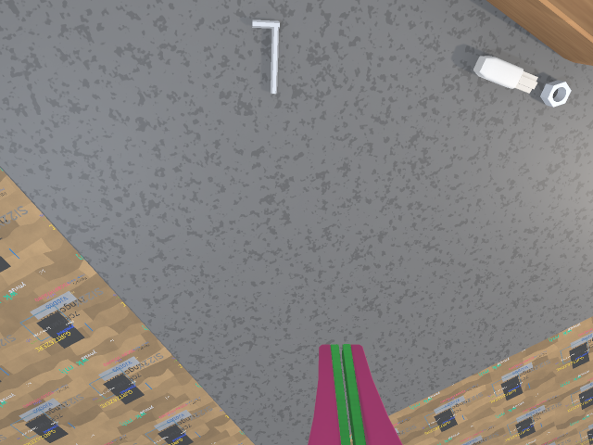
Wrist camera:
Straight-line distance, point (118,178) to the hex key seen at (274,48)? Roughly is fine. Use a full sentence.
The real-world distance between point (118,178) and the hex key seen at (274,48) is approximately 5 inches.
Depth estimate for the hex key seen at (274,48), please. Roughly is fine. Use a full sentence.
In this image, the depth of the hex key seen at (274,48) is roughly 11 inches.
How far does the camera sit from the plug seen at (504,73)? Roughly is fine. Use a full sentence.
The plug seen at (504,73) is at a depth of 12 inches.
The nut seen at (560,95) — depth? Roughly is fine. Use a full sentence.
In camera coordinates, the nut seen at (560,95) has a depth of 13 inches.
What's the depth to point (378,158)? Roughly is fine. Use a full sentence.
Looking through the camera, point (378,158) is about 13 inches away.
How far would I have to move to get from point (2,175) to point (27,211) in a straight line? Roughly is fine. Use a full sentence.
The distance of point (2,175) from point (27,211) is about 4 inches.
What's the camera's distance to point (2,175)? Roughly is fine. Use a full sentence.
From where the picture was taken, point (2,175) is about 41 inches away.
Can you measure the plug seen at (504,73) to the nut seen at (560,95)? Roughly is fine. Use a full sentence.
The plug seen at (504,73) and the nut seen at (560,95) sit about 2 inches from each other.
